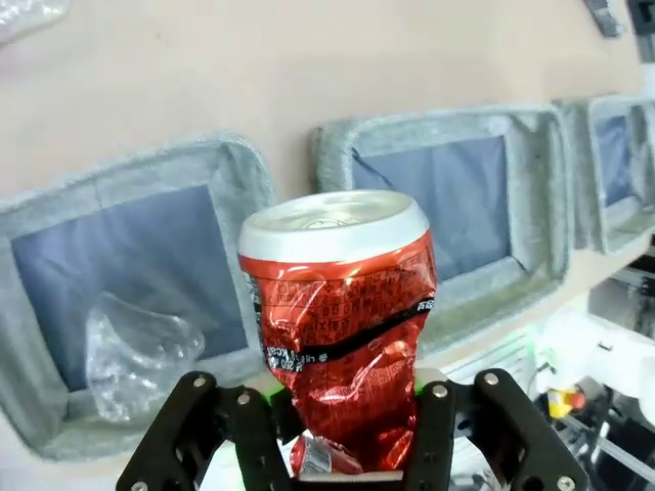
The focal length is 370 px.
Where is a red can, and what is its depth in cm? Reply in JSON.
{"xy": [338, 297], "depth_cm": 9.6}
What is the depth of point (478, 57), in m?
0.378
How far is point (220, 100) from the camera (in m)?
0.301
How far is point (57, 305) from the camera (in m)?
0.278
